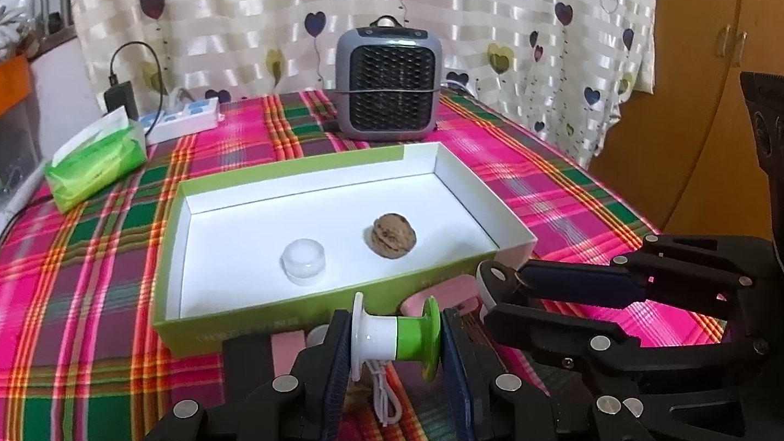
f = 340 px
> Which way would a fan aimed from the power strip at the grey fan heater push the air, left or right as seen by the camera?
Right
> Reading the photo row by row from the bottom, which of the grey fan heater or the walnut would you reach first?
The walnut
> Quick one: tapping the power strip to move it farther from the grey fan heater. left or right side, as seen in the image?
Right
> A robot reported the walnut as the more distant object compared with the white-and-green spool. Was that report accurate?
Yes
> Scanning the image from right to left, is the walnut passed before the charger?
Yes
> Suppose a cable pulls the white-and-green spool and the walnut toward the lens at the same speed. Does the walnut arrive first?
No
